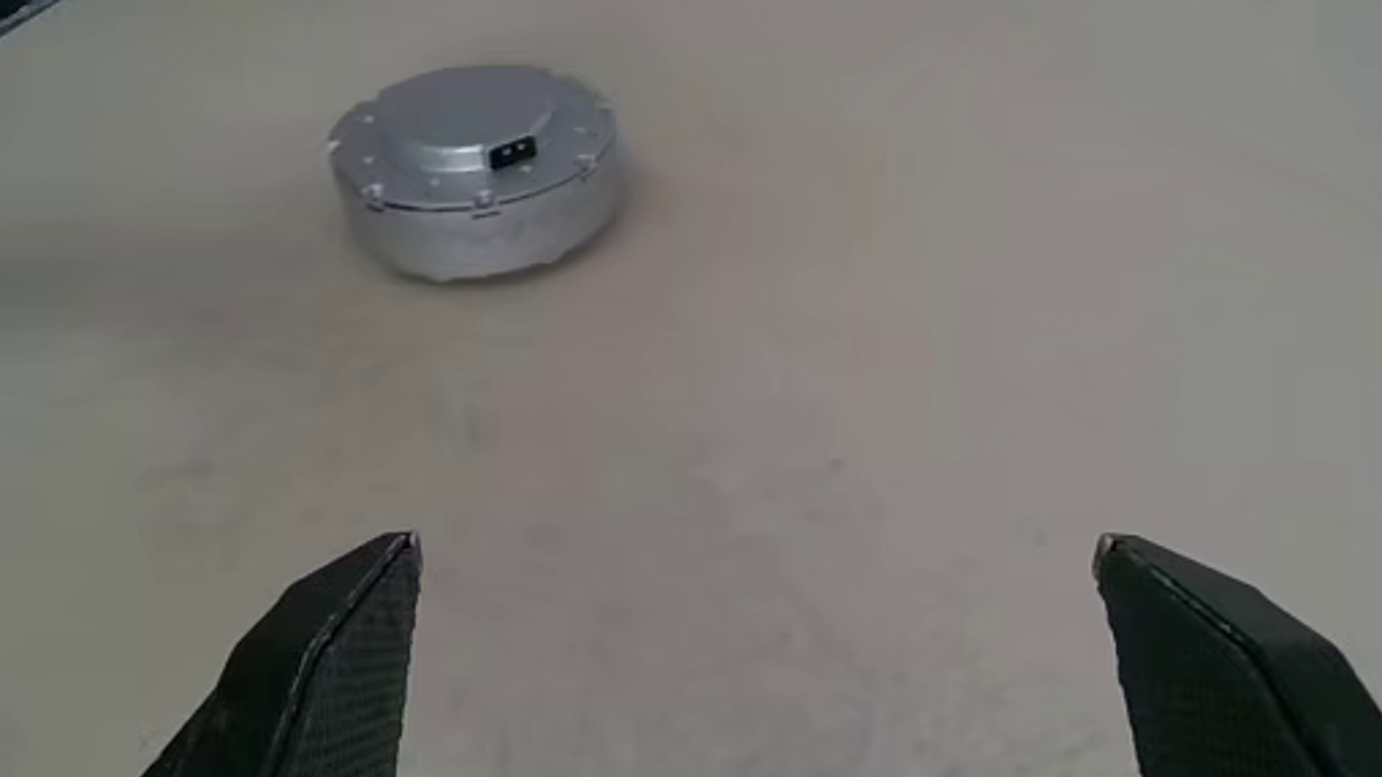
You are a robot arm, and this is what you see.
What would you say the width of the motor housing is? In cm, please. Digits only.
8.9
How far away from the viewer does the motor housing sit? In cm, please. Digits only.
32.3
